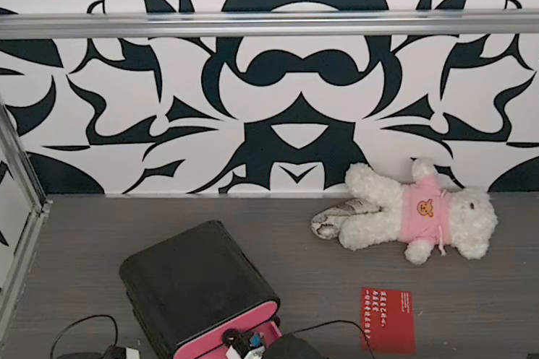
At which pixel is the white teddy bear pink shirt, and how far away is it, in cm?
(430, 213), 109.3 cm
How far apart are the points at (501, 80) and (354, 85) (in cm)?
28.0
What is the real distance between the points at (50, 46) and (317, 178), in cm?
59.8
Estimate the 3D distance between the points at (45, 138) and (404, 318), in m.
0.81
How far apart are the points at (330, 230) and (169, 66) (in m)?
0.45
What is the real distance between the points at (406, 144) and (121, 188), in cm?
64.0
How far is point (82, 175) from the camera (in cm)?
122.9
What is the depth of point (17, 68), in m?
1.02
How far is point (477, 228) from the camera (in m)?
1.08
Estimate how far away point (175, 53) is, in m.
1.00
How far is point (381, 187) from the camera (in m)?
1.12
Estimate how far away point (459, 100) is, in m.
1.09
